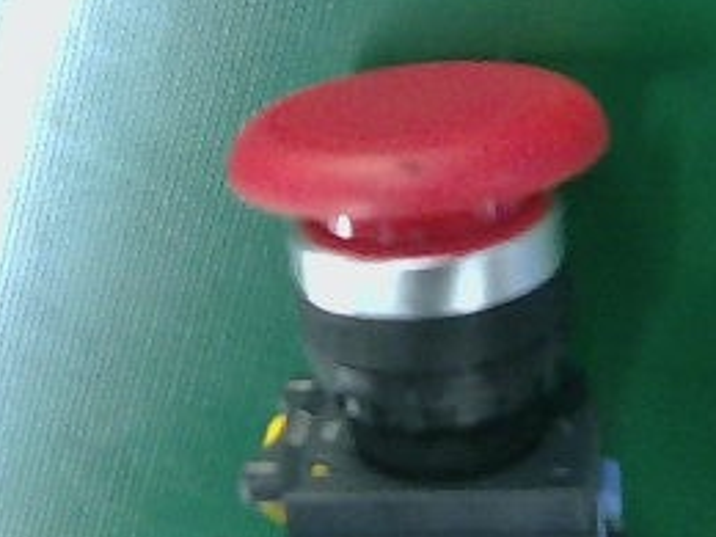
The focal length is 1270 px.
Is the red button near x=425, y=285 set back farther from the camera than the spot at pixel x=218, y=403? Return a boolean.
False

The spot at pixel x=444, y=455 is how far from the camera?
13.3 cm

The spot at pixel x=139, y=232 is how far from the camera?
15.9 cm

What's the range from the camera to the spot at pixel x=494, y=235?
12.6 cm

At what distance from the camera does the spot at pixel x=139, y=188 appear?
15.7 cm

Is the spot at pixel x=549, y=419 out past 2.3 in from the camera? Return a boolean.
True

